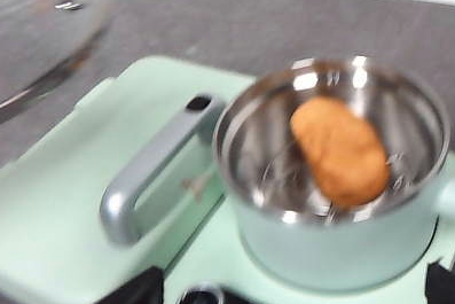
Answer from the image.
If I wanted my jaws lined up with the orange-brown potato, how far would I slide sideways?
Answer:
right by 3.1 centimeters
